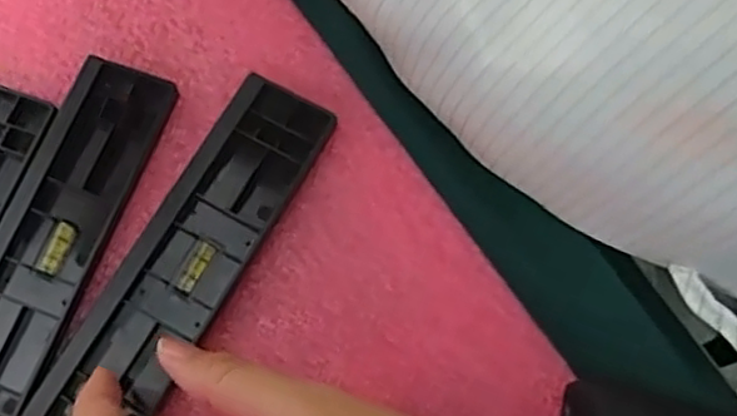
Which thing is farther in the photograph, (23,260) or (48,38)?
(48,38)

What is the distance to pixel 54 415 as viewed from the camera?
288 mm

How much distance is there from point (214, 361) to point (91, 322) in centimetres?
6.3

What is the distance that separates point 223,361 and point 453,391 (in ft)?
0.289

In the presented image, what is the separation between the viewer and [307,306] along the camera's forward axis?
1.002 ft

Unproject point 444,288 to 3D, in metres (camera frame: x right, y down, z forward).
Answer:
(0.029, 0.031, 0.307)

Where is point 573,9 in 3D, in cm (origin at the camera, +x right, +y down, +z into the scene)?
(6.0, -5.8, 23.8)

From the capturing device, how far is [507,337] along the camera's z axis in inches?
11.83

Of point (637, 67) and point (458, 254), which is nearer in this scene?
point (637, 67)

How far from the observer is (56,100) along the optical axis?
13.09 inches

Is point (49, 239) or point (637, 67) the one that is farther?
point (49, 239)

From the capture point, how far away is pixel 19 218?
30.8 cm

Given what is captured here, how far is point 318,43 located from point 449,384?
15.0cm

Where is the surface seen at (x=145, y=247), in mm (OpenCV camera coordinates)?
(-86, 15, 304)

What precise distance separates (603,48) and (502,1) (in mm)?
36

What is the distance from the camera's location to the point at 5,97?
12.87 inches

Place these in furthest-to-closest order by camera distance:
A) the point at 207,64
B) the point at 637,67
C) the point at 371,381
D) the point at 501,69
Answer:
1. the point at 207,64
2. the point at 371,381
3. the point at 501,69
4. the point at 637,67

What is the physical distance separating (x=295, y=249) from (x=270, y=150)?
0.133 feet

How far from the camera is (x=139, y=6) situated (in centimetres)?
34.8

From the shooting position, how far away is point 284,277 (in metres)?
0.309

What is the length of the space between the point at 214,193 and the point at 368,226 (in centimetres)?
6.2

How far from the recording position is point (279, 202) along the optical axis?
31.1cm

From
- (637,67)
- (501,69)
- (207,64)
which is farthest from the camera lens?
(207,64)
